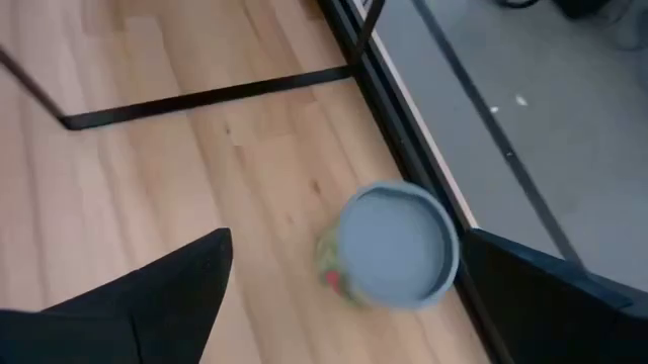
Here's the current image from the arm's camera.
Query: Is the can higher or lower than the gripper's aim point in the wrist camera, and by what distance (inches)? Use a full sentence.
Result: In the gripper frame, the vertical correction needed to align with the can is 1.5 in down.
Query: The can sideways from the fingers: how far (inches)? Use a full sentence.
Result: Measured left/right from the fingertips, the can sits 1.1 in right.
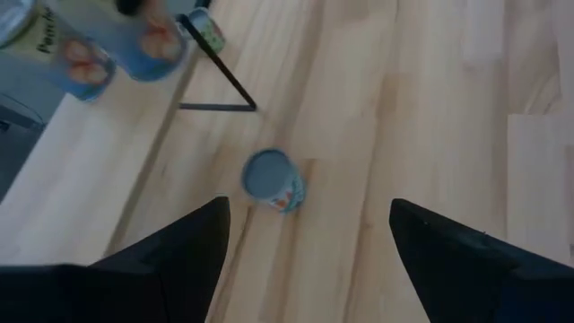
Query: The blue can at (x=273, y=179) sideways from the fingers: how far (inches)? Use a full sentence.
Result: Measured left/right from the fingertips, the blue can at (x=273, y=179) sits 1.1 in left.
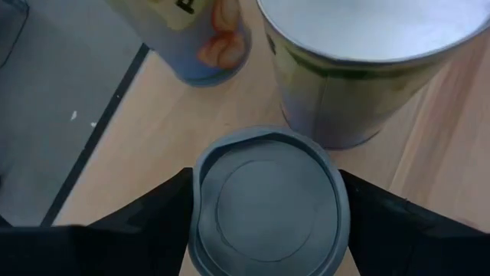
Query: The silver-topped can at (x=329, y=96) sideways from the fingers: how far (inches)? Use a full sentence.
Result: Measured left/right from the fingertips, the silver-topped can at (x=329, y=96) sits 0.7 in right.
